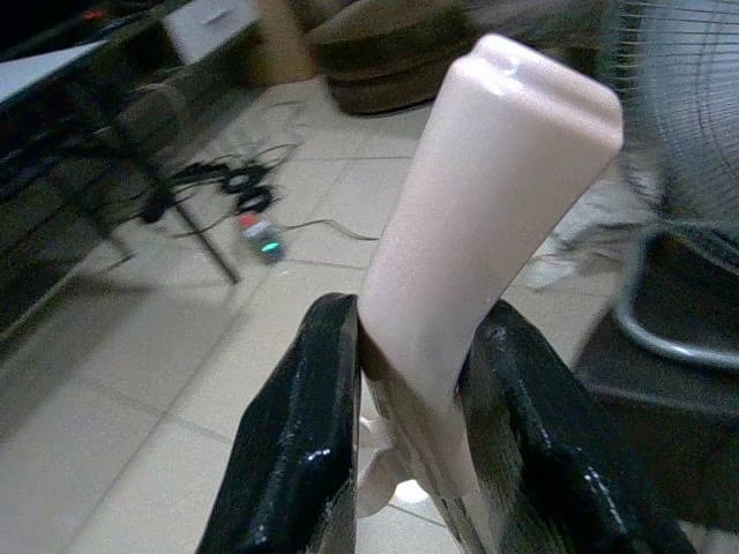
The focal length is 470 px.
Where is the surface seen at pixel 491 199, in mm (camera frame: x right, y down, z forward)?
(17, -10, 65)

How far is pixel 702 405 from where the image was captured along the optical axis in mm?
498

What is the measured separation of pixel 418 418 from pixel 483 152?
5.0 centimetres

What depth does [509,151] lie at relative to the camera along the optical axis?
63 mm

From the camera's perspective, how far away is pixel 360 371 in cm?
8.4

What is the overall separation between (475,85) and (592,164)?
0.019 m

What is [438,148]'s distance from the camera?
6.7 cm

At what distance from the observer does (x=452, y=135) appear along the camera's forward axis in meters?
0.066

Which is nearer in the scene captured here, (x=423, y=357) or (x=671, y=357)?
(x=423, y=357)

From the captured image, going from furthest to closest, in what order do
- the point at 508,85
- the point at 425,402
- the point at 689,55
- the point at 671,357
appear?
the point at 671,357, the point at 689,55, the point at 425,402, the point at 508,85

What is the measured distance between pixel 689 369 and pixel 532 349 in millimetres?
571

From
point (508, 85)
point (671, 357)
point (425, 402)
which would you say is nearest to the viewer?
point (508, 85)

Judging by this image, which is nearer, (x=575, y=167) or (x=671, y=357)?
(x=575, y=167)

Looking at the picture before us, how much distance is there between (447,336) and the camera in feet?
0.249

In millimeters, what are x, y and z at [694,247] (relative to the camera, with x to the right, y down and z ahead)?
(343, -27, 495)

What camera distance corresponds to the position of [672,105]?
1.409 ft

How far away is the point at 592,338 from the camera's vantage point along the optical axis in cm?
60.1

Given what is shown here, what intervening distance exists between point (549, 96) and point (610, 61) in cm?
48.4

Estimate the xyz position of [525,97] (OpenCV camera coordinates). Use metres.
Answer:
(0.020, -0.023, 0.061)

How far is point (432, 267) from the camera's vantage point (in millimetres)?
71

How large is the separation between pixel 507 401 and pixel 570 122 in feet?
0.124

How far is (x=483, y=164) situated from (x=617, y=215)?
105.7cm

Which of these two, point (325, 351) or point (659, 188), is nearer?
point (325, 351)
